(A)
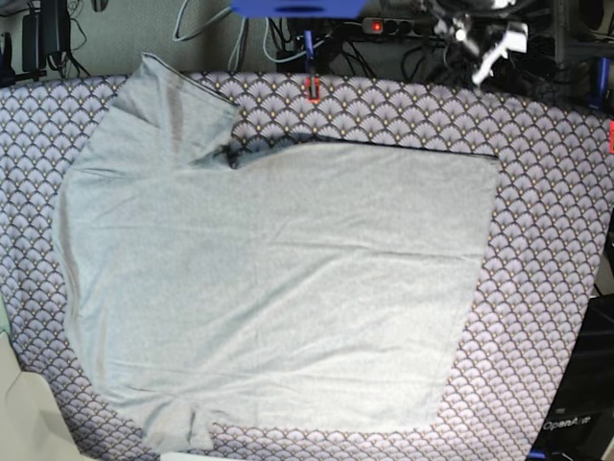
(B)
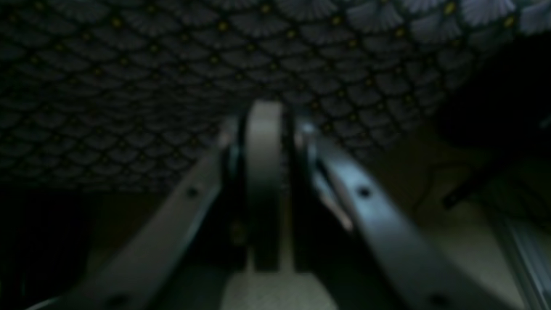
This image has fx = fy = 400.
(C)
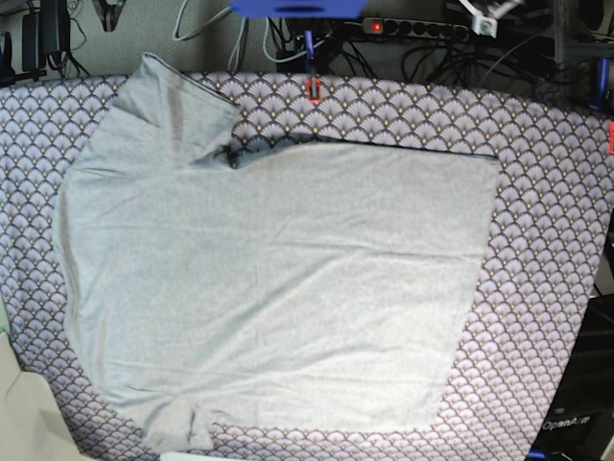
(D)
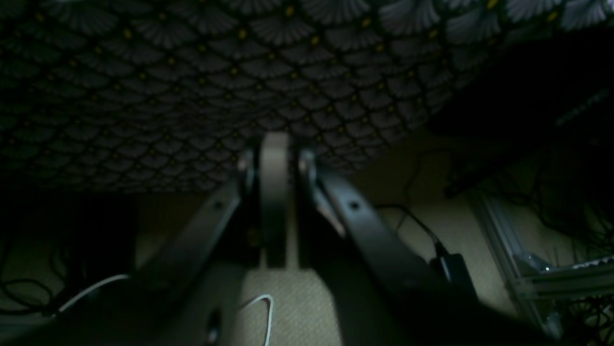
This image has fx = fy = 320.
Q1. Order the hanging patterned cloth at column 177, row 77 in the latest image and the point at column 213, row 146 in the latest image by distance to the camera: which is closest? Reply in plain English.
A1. From the camera's viewpoint, the closer of the hanging patterned cloth at column 177, row 77 in the latest image and the point at column 213, row 146 in the latest image is the hanging patterned cloth at column 177, row 77 in the latest image.

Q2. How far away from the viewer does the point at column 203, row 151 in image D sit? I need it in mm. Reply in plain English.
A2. The distance from the camera to the point at column 203, row 151 in image D comes out to 374 mm.

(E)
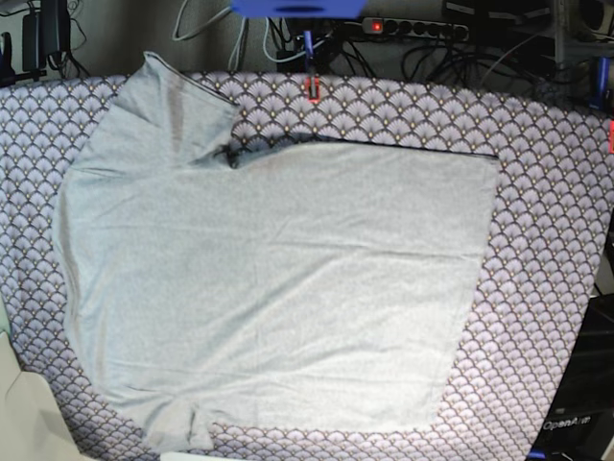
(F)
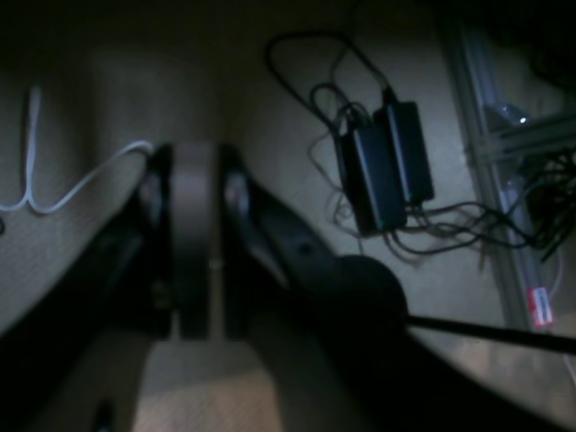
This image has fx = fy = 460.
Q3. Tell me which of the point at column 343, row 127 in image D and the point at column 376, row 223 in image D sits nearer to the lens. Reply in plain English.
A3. Between the point at column 343, row 127 in image D and the point at column 376, row 223 in image D, the lens is nearest to the point at column 376, row 223 in image D.

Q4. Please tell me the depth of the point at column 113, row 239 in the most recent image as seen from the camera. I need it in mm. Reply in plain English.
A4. The z-distance from the camera to the point at column 113, row 239 in the most recent image is 79 mm.

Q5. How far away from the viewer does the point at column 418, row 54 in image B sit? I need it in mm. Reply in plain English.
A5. The distance between the lens and the point at column 418, row 54 in image B is 310 mm.

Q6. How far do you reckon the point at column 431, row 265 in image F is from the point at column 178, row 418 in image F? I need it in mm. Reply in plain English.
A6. The segment joining the point at column 431, row 265 in image F and the point at column 178, row 418 in image F has a length of 579 mm.

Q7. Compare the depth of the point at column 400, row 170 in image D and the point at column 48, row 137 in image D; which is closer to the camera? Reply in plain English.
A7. Between the point at column 400, row 170 in image D and the point at column 48, row 137 in image D, the lens is nearest to the point at column 48, row 137 in image D.

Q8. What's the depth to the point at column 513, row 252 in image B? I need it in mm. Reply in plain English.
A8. The distance from the camera to the point at column 513, row 252 in image B comes out to 984 mm.

